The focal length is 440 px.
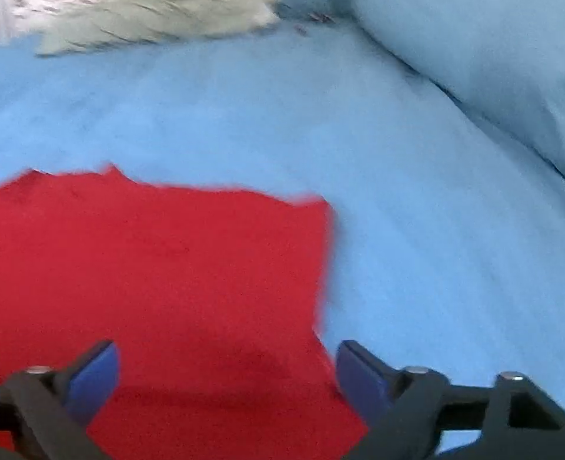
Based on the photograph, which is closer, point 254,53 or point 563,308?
point 563,308

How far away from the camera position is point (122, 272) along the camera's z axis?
0.246 meters

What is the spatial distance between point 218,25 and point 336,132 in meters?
0.736

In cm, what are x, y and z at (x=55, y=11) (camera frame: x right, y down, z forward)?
(-78.8, -80.7, 127.6)

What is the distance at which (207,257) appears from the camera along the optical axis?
25.8cm

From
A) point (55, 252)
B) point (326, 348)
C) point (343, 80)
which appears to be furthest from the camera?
point (343, 80)

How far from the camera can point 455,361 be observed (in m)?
0.204

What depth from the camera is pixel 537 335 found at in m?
0.216

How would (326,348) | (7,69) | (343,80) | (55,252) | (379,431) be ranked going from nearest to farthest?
(379,431), (326,348), (55,252), (343,80), (7,69)

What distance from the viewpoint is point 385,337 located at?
21.9 centimetres

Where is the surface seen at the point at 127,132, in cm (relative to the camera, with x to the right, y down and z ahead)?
(-17.4, -11.3, 46.8)

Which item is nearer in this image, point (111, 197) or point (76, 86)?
point (111, 197)

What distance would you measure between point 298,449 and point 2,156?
46.5 centimetres

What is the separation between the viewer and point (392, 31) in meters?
0.698

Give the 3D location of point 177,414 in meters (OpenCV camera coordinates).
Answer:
(-0.044, 0.079, 0.171)

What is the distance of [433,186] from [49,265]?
0.967ft

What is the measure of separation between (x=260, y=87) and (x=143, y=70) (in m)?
0.287

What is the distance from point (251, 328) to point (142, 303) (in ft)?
0.204

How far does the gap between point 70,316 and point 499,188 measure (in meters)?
0.335

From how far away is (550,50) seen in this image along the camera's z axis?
328 mm

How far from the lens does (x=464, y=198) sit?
327 millimetres

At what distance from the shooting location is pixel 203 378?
0.185 metres

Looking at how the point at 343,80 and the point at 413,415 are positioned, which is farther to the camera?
the point at 343,80
